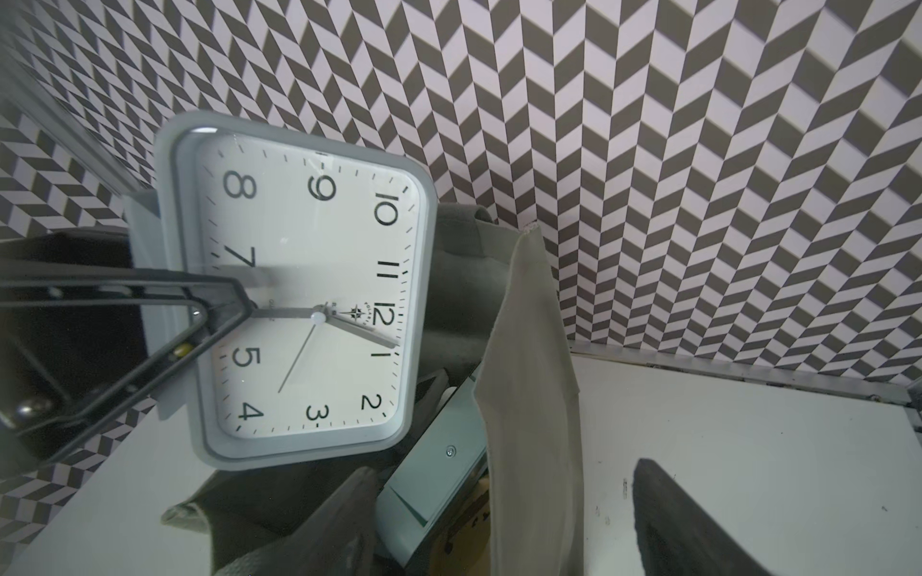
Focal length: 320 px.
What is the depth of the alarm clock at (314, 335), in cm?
15.2
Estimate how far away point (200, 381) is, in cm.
14.4
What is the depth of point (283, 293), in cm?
15.2
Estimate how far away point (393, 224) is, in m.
0.169
